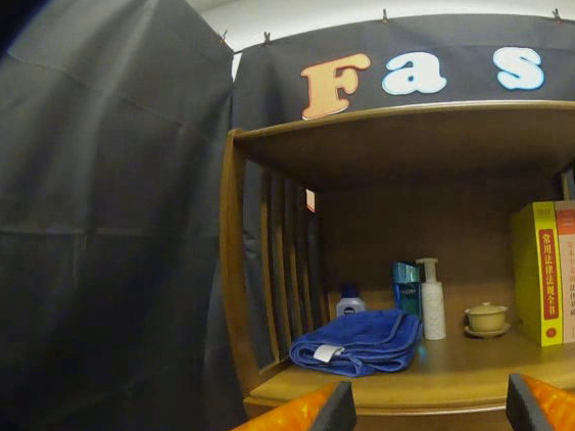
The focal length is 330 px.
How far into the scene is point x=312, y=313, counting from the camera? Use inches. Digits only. 27.7
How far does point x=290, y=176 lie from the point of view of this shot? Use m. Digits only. 0.687
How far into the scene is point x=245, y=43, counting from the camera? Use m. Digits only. 1.632
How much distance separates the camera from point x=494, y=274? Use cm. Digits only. 63.4
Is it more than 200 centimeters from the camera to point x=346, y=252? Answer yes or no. No
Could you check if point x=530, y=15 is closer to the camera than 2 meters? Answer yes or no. Yes
